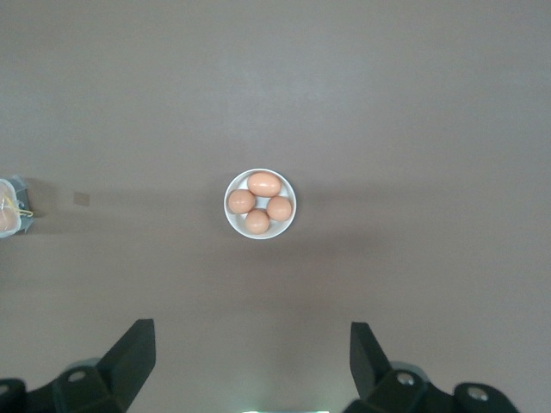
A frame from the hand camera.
Q: What would you say the width of the egg @ <263, 184> is (centimetres)? Return JSON.
A: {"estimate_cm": 5.6}
Q: The white bowl — depth (centimetres)? Return JSON.
A: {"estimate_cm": 56.9}
